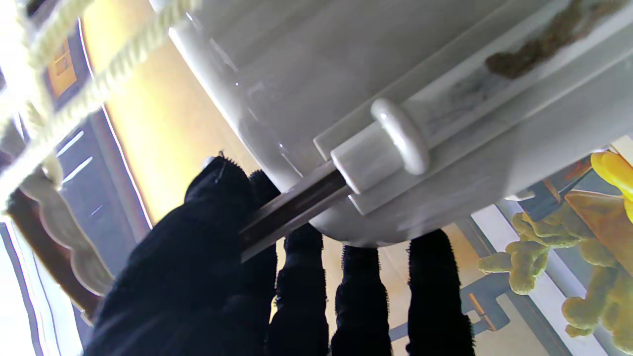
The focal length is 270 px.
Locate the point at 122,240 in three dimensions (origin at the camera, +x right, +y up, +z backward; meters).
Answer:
(-0.262, -0.070, -0.384)

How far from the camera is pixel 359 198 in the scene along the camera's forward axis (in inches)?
3.00

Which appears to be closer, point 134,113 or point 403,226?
point 403,226

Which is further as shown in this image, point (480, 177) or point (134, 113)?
point (134, 113)

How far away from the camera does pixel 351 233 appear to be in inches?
3.42

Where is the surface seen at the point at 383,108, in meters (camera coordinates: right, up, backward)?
(0.019, 0.020, -0.066)

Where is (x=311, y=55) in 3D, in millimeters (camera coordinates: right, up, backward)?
(1, 35, -70)

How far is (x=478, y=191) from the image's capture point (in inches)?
3.02

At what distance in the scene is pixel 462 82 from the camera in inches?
2.43

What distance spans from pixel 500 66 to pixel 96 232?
0.502 meters

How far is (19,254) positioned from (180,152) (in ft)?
1.191

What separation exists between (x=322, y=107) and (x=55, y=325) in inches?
22.34

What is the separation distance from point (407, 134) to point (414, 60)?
19mm

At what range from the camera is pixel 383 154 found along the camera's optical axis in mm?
67

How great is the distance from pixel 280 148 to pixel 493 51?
0.184 feet

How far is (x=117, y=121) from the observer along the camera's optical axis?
41.4cm

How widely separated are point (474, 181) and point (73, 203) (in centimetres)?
53.9

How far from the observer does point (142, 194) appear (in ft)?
1.255

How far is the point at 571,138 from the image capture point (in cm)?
6.7

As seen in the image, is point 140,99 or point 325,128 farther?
point 140,99

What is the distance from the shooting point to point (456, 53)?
6.3cm
